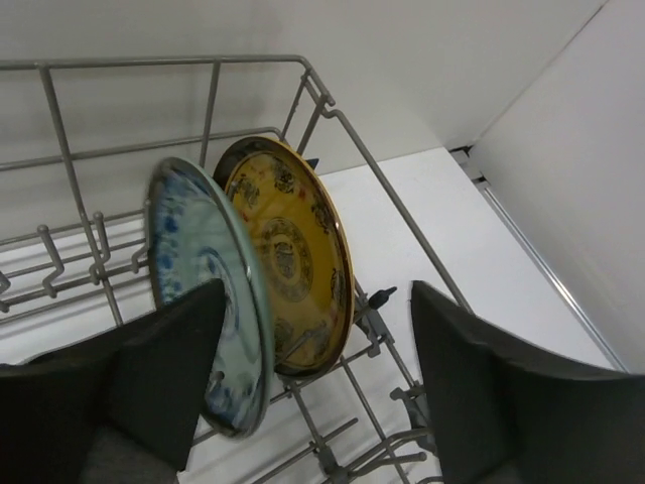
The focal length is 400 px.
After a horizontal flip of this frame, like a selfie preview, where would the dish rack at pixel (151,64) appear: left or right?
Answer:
right
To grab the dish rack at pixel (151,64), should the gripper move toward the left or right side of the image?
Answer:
left
